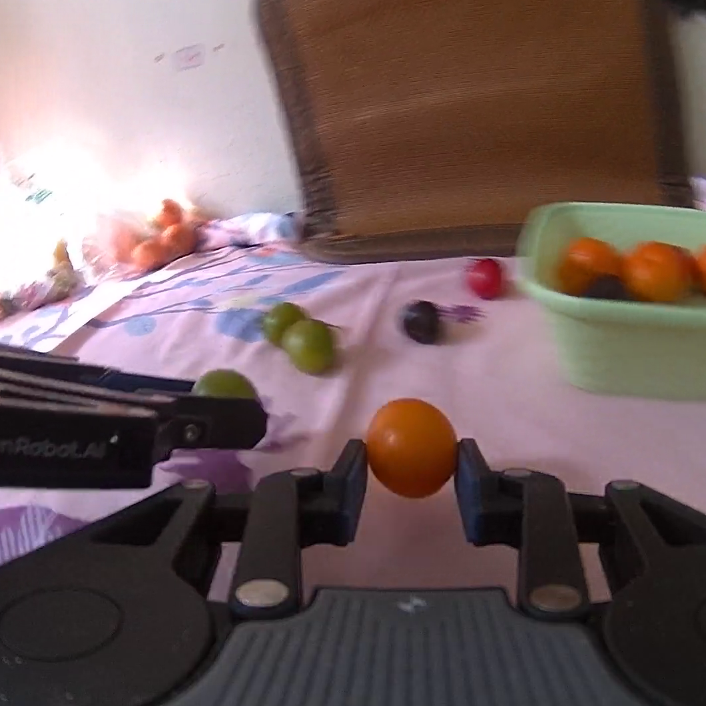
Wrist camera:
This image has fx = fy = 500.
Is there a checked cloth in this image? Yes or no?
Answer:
no
Give the pixel coordinates of an orange fruit.
Answer:
[412, 448]
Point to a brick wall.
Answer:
I don't see any brick wall in this image.
